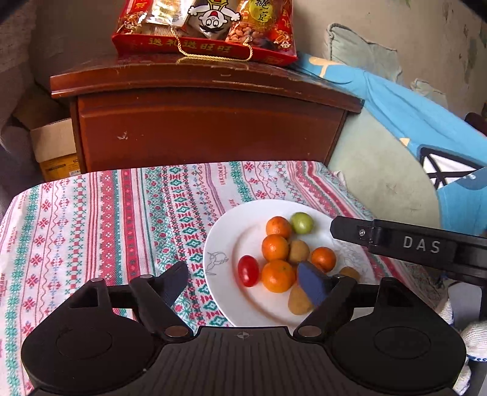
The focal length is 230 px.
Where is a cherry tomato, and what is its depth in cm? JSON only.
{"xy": [248, 271], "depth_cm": 21.1}
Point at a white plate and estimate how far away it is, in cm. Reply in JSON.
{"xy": [222, 292], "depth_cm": 19.5}
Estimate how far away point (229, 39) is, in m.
0.371
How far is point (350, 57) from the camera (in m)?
0.483
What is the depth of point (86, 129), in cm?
22.9
